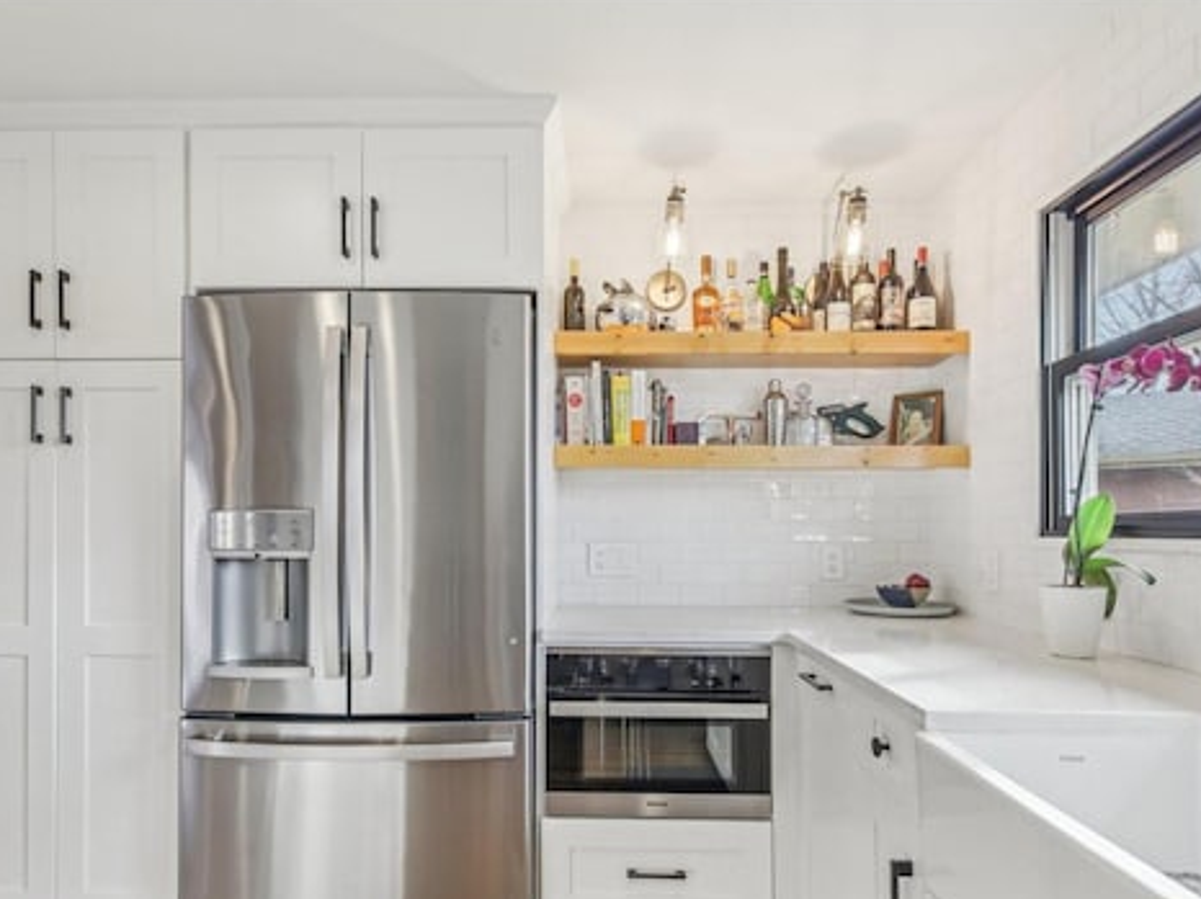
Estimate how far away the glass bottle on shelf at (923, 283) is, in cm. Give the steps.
Edge pixels: (922, 245), (921, 330)
Actual size ≈ 28.6 cm
Apparent size = √((922 − 921)² + (330 − 245)²) = 85 px
Focal length ≈ 880 px
Distance from the camera = focal length × actual size ÷ apparent size = 880 × 28.6 ÷ 85 = 296.1 cm
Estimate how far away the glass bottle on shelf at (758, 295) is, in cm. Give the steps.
Edge pixels: (763, 260), (755, 329)
Actual size ≈ 24.9 cm
Apparent size = √((763 − 755)² + (329 − 260)²) = 69 px
Distance from the camera = focal length × actual size ÷ apparent size = 880 × 24.9 ÷ 69 = 317.6 cm
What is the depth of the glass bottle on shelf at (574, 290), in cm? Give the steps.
Edge pixels: (574, 258), (573, 331)
Actual size ≈ 25.3 cm
Apparent size = √((574 − 573)² + (331 − 258)²) = 73 px
Distance from the camera = focal length × actual size ÷ apparent size = 880 × 25.3 ÷ 73 = 305.0 cm
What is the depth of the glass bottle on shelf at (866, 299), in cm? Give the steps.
Edge pixels: (865, 261), (864, 329)
Actual size ≈ 23.5 cm
Apparent size = √((865 − 864)² + (329 − 261)²) = 68 px
Distance from the camera = focal length × actual size ÷ apparent size = 880 × 23.5 ÷ 68 = 304.1 cm
